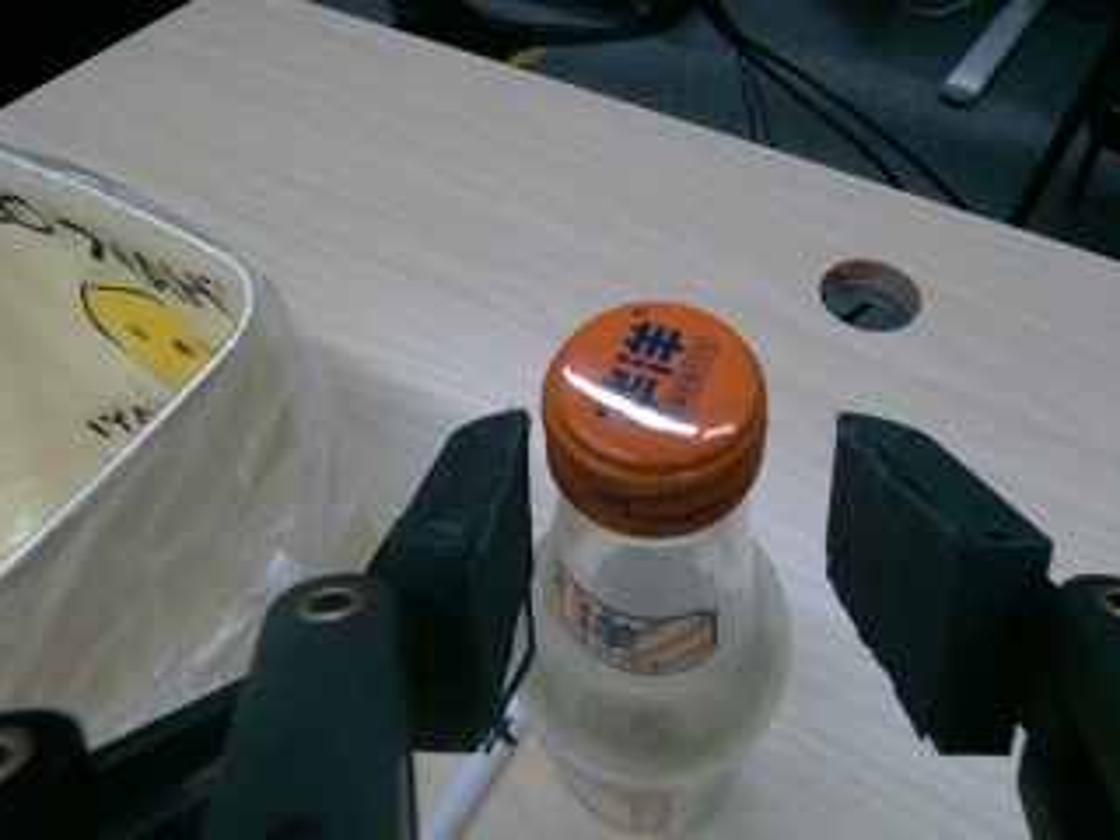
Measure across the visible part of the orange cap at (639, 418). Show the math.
Real span ≈ 2.5 cm
Opposite edges: (544, 418), (764, 418)
Span in pixels = 764 - 544 = 220 px
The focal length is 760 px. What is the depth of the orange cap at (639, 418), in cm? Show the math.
Depth = focal length × real span / span in pixels = 760 × 2.5 / 220 = 8.6 cm
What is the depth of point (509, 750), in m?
0.26
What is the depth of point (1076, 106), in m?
0.87
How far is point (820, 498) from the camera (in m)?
0.31
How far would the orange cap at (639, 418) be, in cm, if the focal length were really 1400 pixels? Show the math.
Depth = focal length × real span / span in pixels = 1400 × 2.5 / 220 = 15.9 cm
